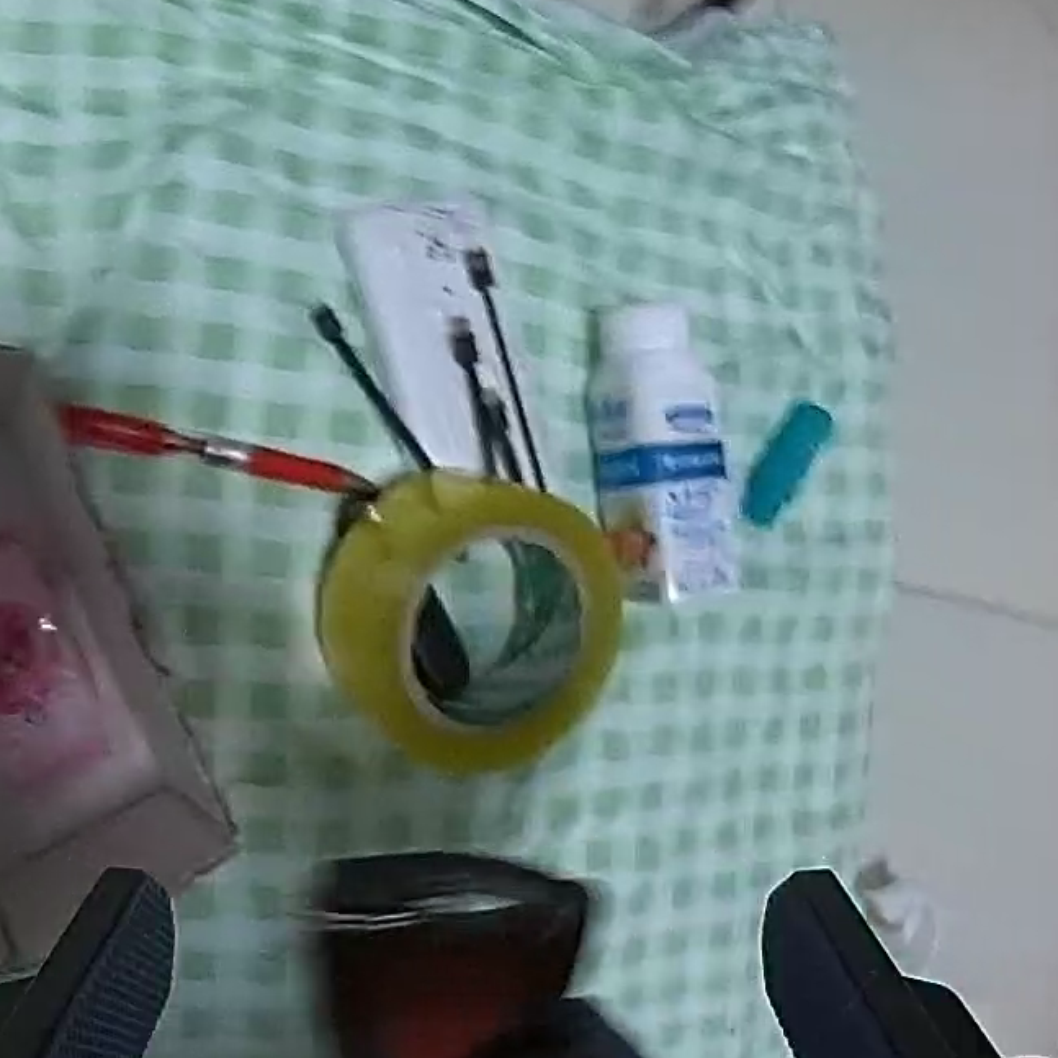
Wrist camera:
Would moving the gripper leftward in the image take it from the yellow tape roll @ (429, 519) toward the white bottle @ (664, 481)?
no
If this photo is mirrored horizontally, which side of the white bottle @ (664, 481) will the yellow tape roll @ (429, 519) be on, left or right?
right
